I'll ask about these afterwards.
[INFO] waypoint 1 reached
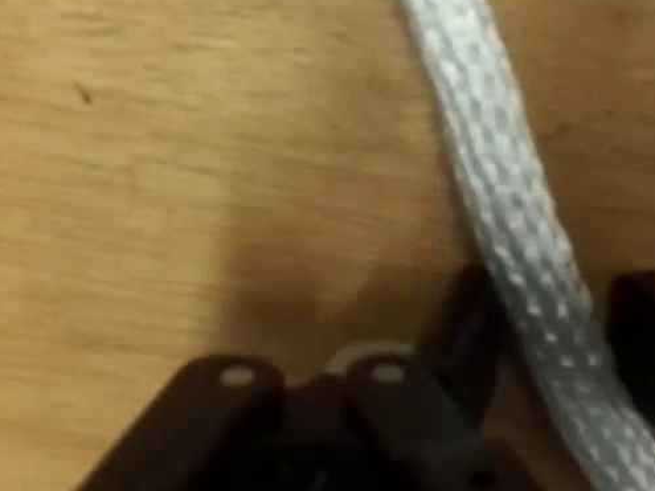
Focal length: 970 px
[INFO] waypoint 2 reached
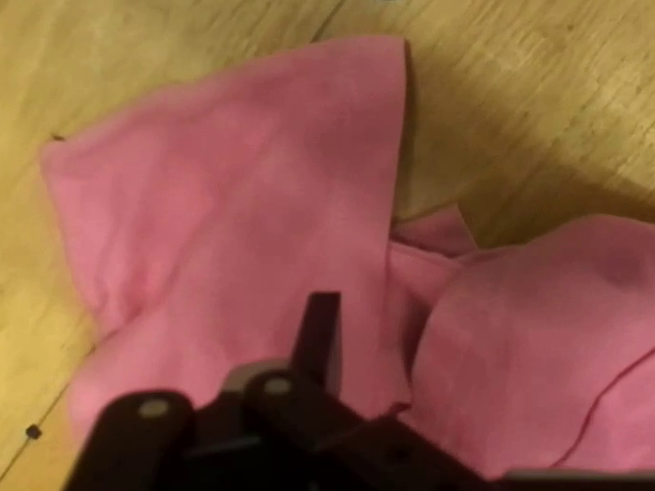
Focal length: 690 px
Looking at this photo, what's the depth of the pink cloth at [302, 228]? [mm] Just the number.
213
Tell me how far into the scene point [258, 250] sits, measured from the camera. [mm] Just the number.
213
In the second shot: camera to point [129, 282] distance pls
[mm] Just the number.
235
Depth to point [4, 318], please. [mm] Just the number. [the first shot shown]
175
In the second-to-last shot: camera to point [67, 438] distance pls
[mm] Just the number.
182
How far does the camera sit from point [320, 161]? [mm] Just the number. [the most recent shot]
212
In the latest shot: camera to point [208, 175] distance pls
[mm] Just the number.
222
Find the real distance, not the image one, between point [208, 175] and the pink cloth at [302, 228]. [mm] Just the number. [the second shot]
35
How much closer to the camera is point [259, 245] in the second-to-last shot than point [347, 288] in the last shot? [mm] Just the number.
44
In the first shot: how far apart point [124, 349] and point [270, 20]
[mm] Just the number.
64
